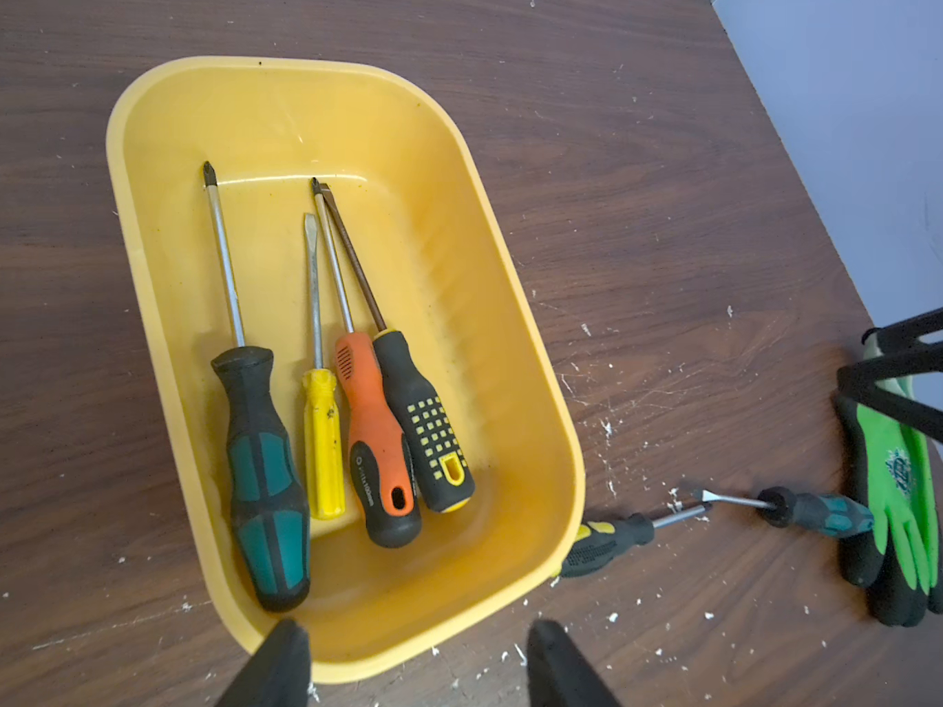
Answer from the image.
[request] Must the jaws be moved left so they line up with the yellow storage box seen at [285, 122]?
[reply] yes
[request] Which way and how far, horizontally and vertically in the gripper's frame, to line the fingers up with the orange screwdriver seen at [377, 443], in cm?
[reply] left 1.6 cm, then down 4.2 cm
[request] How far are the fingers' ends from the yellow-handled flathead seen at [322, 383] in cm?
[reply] 14.8 cm
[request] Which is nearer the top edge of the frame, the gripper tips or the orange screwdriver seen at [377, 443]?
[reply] the orange screwdriver seen at [377, 443]
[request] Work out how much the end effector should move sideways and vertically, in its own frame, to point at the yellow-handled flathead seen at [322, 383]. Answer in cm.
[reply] left 4.4 cm, then down 2.5 cm
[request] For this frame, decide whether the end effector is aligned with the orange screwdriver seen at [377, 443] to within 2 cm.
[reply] no
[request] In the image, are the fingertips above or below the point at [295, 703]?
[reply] above
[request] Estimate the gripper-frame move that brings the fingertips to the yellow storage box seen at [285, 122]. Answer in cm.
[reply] left 6.9 cm, then up 8.3 cm, then forward 21.7 cm
